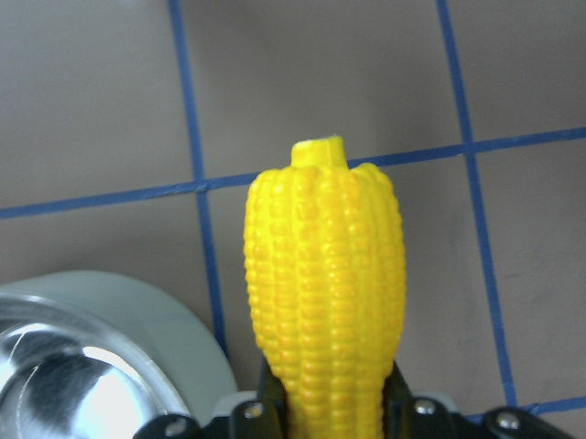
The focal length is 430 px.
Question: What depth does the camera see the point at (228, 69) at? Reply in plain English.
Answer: That's 14.8in.

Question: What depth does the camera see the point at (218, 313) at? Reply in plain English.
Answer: That's 14.6in.

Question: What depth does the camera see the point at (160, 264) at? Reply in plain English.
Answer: That's 14.6in.

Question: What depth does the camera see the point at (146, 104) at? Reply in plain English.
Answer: That's 14.8in.

